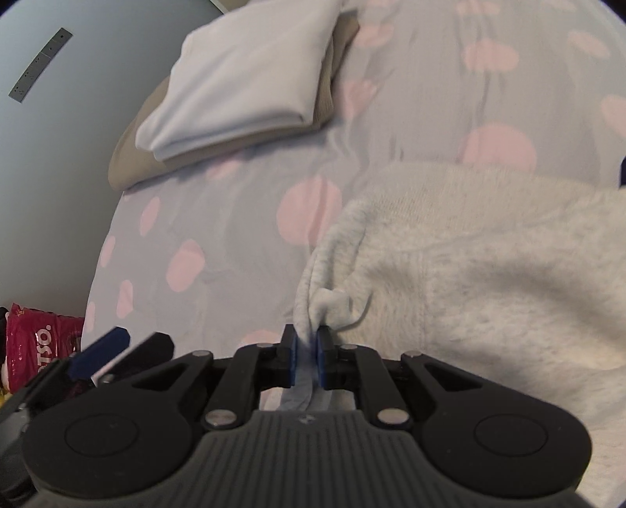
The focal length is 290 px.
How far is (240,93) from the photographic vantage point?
0.883 feet

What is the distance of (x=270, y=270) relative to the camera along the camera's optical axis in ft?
0.90

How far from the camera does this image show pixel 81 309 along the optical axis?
1.13m

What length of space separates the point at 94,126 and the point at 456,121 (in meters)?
1.50

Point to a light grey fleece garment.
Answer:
[469, 266]

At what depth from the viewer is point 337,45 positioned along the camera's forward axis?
0.30m

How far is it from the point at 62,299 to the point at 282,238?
4.660 ft

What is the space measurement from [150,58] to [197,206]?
1.44 m

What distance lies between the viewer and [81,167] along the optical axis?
3.321ft

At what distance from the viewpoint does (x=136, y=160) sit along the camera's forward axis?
1.443 ft

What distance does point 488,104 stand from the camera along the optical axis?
21.0cm

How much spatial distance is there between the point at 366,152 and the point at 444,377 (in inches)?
9.09

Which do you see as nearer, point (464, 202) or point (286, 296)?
point (464, 202)

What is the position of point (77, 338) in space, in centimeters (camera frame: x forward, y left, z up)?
(89.5, 96.4, -30.6)

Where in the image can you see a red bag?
[42, 340]

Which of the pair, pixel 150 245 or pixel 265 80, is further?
pixel 150 245

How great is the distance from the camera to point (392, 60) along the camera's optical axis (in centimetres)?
28.2

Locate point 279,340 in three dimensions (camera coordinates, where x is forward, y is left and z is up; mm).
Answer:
(247, 27, -65)

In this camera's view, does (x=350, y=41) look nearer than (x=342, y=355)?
No
